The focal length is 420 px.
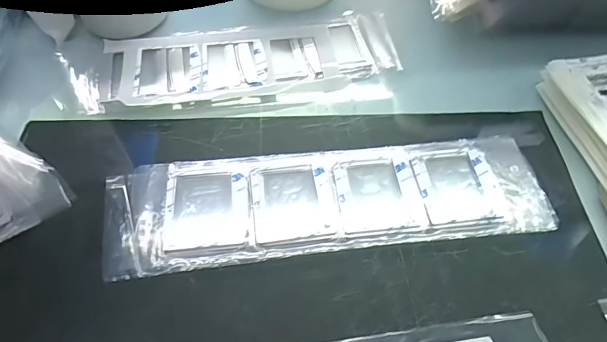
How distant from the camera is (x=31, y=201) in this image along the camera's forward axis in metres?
0.32

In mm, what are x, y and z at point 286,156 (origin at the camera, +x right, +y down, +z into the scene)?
(-14, -12, 346)

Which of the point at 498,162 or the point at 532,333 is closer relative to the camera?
the point at 532,333

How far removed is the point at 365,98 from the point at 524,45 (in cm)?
19.1

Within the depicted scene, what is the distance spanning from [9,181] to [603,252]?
0.45 m

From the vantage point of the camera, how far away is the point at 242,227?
1.019 ft

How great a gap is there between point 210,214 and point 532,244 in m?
0.24

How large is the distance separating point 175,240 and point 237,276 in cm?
5.4

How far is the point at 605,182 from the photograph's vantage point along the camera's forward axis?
33.3cm

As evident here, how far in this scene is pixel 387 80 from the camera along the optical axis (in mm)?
402

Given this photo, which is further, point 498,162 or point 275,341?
point 498,162

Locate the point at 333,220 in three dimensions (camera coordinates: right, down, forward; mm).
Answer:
(23, 37, 312)

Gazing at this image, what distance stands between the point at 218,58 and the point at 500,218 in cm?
29.3

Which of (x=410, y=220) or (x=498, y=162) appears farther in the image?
(x=498, y=162)

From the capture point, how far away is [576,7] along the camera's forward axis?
42.8cm

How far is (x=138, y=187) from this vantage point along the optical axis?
332 millimetres

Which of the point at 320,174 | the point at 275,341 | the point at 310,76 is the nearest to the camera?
the point at 275,341

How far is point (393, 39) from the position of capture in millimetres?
431

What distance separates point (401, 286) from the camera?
0.29 m

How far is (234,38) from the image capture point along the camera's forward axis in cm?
42.8

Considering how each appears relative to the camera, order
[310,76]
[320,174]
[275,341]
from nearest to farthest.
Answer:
[275,341] < [320,174] < [310,76]

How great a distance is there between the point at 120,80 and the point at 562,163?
0.41 metres

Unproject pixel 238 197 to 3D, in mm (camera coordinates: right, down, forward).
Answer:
(-50, 21, 325)
